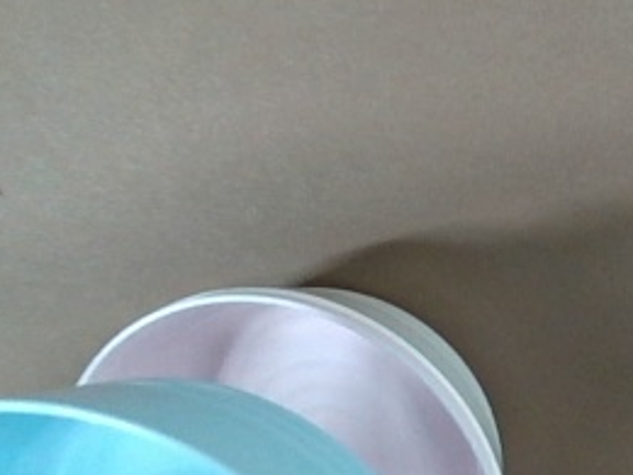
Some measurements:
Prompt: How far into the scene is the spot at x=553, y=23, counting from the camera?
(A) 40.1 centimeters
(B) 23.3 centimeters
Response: (B) 23.3 centimeters

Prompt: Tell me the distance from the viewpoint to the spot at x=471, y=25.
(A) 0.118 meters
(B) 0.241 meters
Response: (B) 0.241 meters

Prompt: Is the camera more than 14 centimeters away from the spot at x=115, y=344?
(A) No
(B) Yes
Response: (B) Yes

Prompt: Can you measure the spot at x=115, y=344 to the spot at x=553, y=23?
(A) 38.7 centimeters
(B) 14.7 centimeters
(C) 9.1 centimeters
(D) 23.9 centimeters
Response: (B) 14.7 centimeters

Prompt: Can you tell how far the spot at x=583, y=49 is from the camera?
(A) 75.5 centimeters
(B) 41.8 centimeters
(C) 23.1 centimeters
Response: (C) 23.1 centimeters

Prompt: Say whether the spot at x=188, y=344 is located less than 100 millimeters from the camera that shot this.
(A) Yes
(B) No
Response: (B) No

